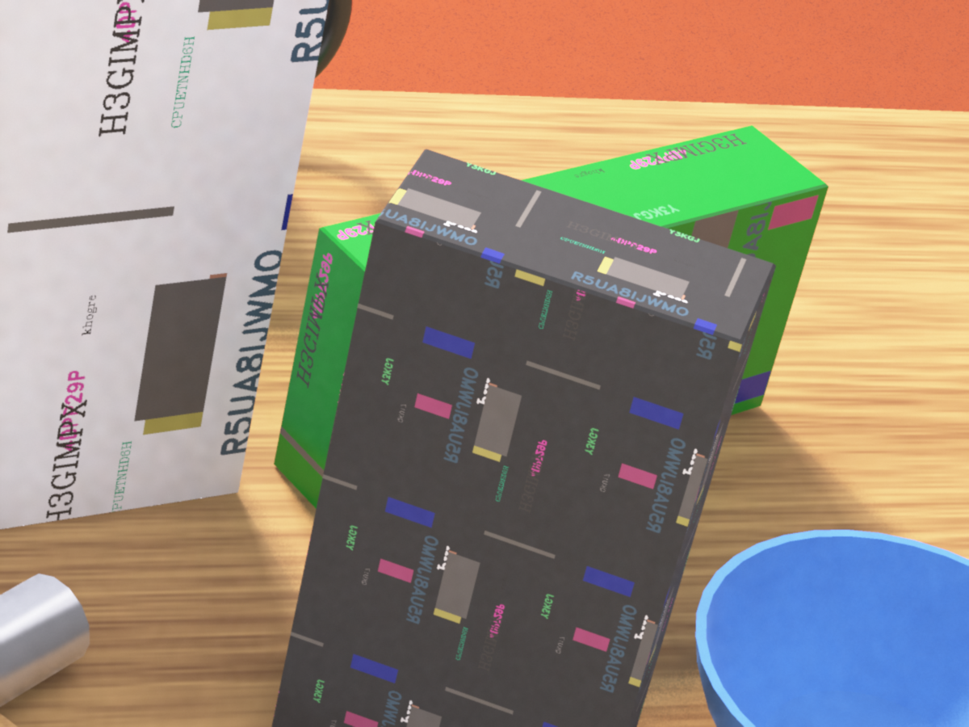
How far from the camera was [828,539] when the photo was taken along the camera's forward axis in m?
0.87

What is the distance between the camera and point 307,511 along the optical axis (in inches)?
35.49

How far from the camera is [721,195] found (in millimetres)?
925

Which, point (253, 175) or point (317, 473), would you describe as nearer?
point (253, 175)

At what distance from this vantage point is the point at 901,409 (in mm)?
1011

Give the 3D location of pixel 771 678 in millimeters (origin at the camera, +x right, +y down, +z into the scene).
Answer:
(85, 93, 864)

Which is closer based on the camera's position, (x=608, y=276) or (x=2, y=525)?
(x=608, y=276)

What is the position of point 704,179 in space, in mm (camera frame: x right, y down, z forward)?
(70, -59, 930)

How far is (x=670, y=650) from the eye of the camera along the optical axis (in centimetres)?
88.1

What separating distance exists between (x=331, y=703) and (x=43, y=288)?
142mm

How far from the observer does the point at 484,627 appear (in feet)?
2.53

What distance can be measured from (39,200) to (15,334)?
4.5 centimetres

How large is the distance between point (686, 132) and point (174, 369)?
1.119 feet

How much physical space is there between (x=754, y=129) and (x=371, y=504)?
26.0cm

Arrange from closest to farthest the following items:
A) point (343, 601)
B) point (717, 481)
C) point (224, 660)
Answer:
point (343, 601) → point (224, 660) → point (717, 481)

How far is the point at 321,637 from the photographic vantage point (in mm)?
791

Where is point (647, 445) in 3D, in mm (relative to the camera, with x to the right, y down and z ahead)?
(41, 20, 727)

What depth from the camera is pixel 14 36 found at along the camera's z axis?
76.3 cm

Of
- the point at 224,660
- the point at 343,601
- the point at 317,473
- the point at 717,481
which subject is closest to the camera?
the point at 343,601

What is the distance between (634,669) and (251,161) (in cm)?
18.3

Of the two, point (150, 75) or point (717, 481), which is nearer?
point (150, 75)

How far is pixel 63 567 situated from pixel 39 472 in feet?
0.09

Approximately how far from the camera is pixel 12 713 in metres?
0.80
